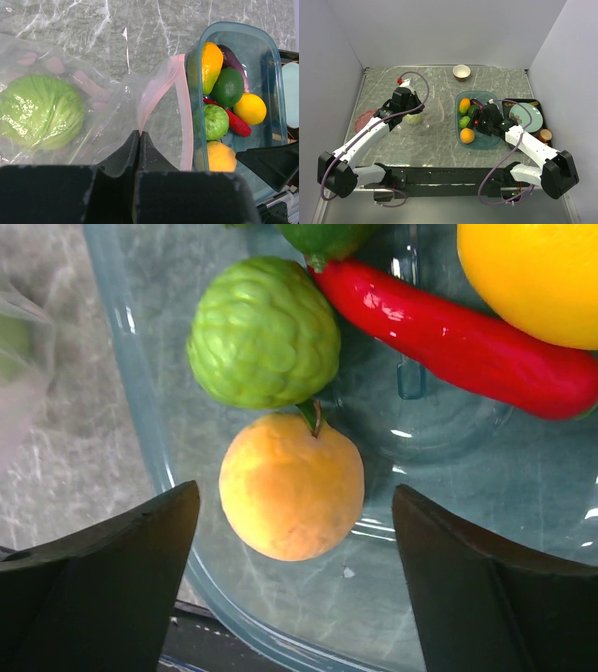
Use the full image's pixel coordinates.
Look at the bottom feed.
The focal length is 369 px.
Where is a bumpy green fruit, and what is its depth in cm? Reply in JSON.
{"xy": [264, 332], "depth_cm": 15.2}
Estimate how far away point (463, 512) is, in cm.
20.7
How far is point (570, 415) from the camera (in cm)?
14.9
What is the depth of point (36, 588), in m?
0.062
